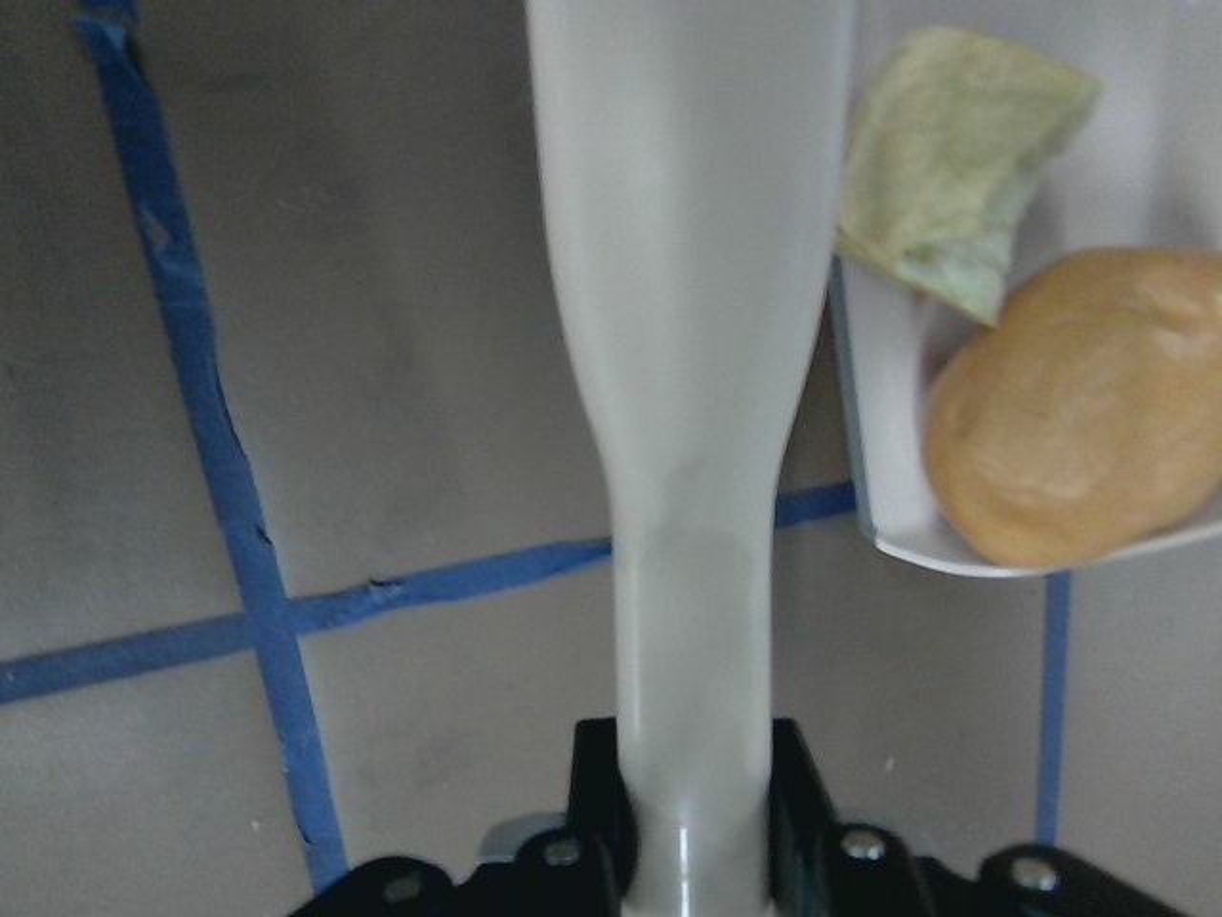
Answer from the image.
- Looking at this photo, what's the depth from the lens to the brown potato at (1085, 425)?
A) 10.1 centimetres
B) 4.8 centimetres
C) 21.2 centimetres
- C
